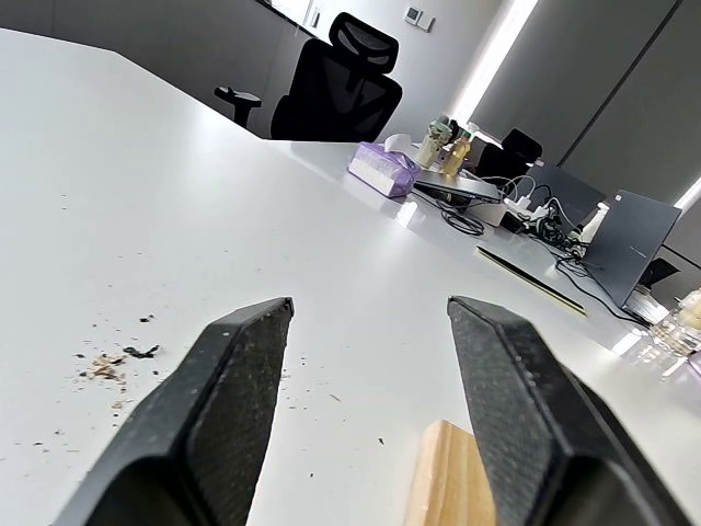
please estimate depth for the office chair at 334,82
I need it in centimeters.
Approximately 152.5 centimetres.
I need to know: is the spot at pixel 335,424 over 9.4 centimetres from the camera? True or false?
True.
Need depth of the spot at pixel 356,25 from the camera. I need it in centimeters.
Approximately 142.7 centimetres.
